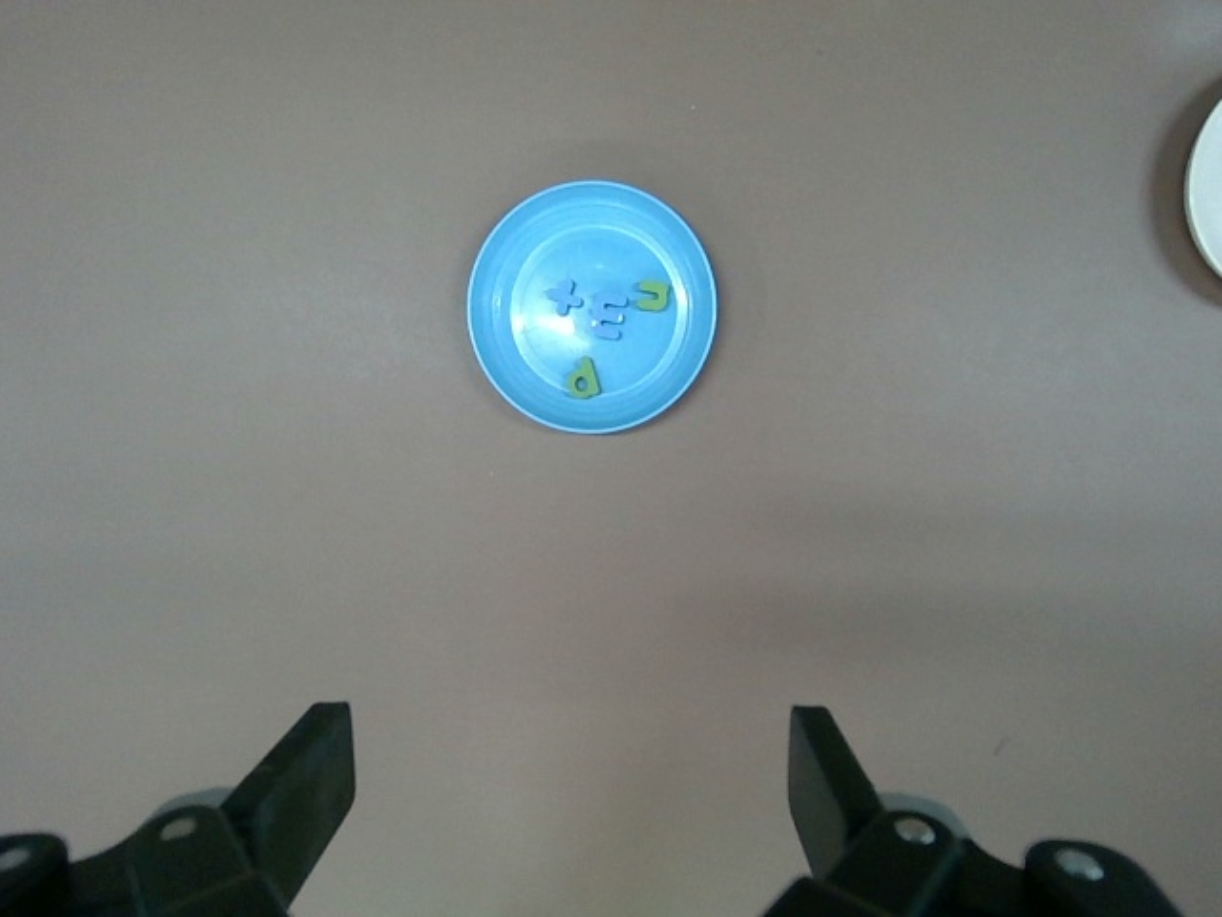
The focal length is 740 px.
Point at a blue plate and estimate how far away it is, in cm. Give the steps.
Position in the image: (592, 297)
Endpoints: (591, 182), (591, 432)
Apparent size = 432 - 182 = 250 px
Actual size ~ 19.9 cm
Depth = focal length * actual size / apparent size = 740 * 19.9 / 250 = 58.9 cm
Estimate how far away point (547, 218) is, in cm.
59.7
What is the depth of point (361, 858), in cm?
66.2
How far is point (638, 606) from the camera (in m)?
0.635
